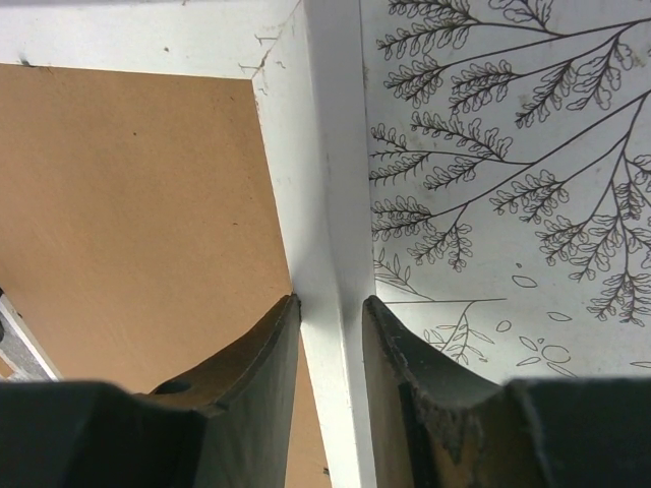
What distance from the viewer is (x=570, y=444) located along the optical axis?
0.030 meters

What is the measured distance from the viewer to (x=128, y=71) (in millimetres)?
131

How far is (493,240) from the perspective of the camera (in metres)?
0.127

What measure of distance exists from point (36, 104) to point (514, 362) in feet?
0.687

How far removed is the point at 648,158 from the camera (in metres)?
0.095

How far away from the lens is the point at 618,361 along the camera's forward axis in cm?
12.7

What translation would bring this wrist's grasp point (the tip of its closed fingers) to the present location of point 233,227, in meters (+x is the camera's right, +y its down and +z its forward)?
(-0.035, -0.026, 0.013)

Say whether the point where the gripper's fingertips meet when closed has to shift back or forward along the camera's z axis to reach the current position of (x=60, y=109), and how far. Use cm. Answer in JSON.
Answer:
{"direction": "forward", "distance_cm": 2.5}

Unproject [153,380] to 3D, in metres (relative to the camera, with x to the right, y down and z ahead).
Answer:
(-0.113, 0.090, 0.287)

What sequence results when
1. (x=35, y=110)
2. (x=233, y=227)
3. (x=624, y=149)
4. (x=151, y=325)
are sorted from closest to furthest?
(x=624, y=149)
(x=233, y=227)
(x=35, y=110)
(x=151, y=325)

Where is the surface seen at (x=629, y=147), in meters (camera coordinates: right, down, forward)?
(0.068, -0.021, 0.096)

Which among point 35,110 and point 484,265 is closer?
point 484,265

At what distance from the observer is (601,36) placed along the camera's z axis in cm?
8.8

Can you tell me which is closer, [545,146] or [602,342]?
[545,146]

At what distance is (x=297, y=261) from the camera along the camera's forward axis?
0.140 metres

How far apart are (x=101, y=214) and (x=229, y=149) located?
0.096m

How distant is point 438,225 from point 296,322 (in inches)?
2.05

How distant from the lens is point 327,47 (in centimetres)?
10.5

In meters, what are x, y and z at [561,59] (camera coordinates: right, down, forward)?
(0.051, -0.040, 0.094)

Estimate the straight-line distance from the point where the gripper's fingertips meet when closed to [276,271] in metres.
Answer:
0.027

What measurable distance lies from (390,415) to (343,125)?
7.5cm

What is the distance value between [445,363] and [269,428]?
36 millimetres

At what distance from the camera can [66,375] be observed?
15.62 inches

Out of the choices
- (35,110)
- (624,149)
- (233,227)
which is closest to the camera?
(624,149)

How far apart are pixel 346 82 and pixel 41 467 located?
0.104 metres

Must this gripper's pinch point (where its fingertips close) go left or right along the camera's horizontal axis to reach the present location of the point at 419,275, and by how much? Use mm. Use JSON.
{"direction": "right", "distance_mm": 30}

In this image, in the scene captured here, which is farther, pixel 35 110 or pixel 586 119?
pixel 35 110
